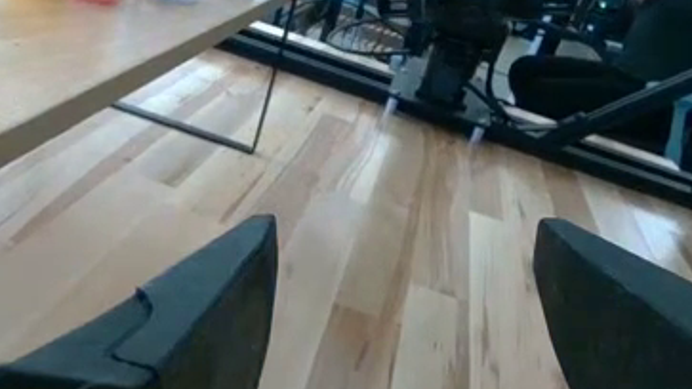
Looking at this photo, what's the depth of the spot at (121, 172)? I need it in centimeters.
45.1

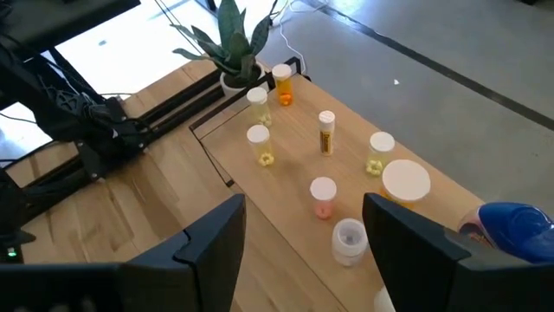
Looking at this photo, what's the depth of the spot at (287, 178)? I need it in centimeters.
36.4

